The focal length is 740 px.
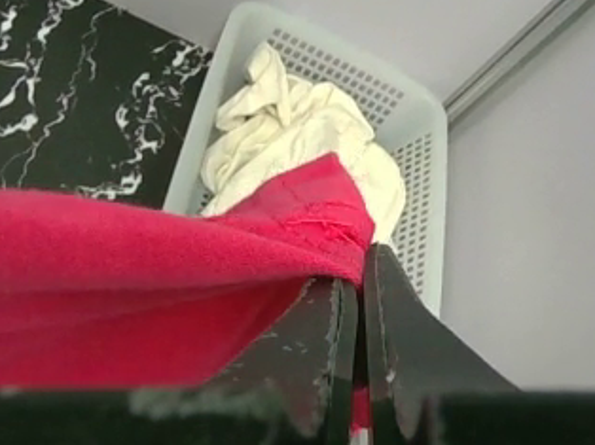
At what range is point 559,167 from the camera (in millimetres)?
628

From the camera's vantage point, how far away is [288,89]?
0.784 m

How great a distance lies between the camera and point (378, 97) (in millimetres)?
823

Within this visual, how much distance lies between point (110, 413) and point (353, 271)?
0.288 ft

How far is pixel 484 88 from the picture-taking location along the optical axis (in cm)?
77.6

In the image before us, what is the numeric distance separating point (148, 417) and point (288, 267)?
98 millimetres

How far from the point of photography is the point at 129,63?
77.9 cm

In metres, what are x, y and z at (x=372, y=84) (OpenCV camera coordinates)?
(0.083, -0.154, 0.811)

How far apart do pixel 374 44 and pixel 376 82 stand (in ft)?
0.146

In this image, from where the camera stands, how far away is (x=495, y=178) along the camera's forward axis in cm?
71.6

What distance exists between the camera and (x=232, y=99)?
750 mm

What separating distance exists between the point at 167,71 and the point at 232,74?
0.279 ft

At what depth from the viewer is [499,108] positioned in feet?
2.481

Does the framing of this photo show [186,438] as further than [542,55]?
No

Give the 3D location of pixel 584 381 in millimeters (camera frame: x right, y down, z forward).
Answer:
(202, 112, 515)

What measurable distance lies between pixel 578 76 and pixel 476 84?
151mm

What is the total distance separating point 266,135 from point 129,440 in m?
0.744

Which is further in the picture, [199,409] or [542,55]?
[542,55]

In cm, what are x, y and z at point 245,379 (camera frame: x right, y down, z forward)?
(-0.5, 1.7, 8.2)

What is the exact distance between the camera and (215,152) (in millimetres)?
749
